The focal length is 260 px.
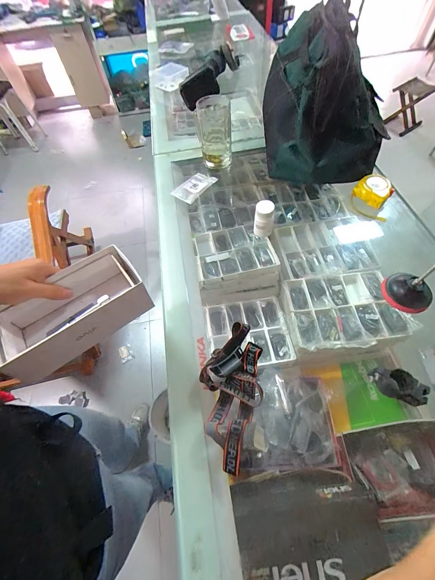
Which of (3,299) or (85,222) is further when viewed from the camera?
(85,222)

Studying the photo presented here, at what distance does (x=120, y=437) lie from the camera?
0.78 m

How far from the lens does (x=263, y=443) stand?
1.707ft

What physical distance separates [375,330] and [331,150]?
39.4 centimetres

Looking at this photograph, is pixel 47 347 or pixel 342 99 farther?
pixel 342 99

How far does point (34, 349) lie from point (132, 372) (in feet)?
3.51

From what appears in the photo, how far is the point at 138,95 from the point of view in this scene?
230.5cm

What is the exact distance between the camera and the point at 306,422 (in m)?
0.54

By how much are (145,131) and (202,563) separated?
2.90 metres

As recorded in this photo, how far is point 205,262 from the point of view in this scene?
0.65 meters

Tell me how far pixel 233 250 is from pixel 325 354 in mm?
334

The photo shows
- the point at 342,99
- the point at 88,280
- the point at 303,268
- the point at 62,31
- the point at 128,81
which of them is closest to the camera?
the point at 88,280

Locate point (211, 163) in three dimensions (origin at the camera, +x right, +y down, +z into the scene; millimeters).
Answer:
(-15, -326, 655)

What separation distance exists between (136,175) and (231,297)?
1.89 metres

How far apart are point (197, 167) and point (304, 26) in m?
0.44

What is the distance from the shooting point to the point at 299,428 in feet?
1.74

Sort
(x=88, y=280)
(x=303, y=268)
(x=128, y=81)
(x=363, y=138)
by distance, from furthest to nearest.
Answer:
(x=128, y=81)
(x=303, y=268)
(x=363, y=138)
(x=88, y=280)

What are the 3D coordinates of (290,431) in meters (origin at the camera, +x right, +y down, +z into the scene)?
(0.151, 0.293, 0.528)

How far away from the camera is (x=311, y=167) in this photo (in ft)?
1.86

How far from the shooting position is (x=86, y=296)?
0.39m

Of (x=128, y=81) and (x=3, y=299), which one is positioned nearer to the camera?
(x=3, y=299)

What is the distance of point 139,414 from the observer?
46.50 inches

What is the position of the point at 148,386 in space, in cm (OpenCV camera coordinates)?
(-33.0, 46.4, 122.6)
